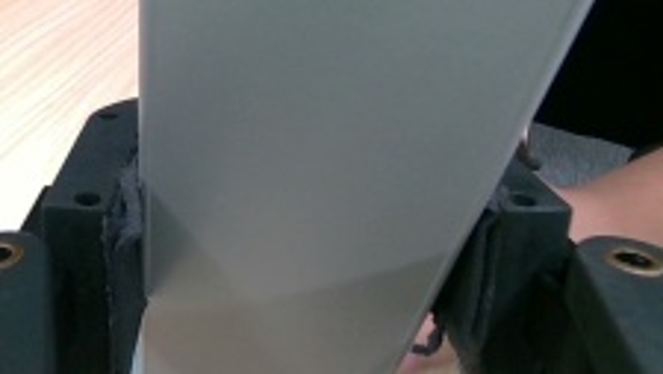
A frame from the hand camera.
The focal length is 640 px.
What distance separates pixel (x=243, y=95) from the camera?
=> 7.2 cm
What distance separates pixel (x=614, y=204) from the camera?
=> 30.7 cm
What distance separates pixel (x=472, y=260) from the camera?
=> 8.8 cm
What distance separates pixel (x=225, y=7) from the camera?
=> 6.5 cm
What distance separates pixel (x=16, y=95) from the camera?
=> 40.0 cm
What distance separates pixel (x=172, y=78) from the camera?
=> 7.1 cm
